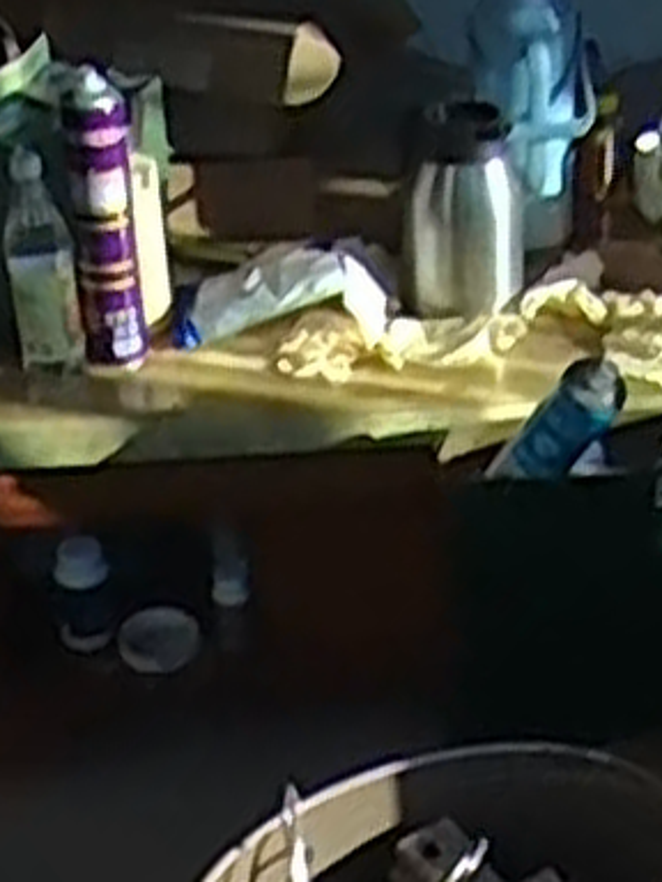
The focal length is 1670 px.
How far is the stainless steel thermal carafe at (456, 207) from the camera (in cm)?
187.6
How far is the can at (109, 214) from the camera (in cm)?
173.5
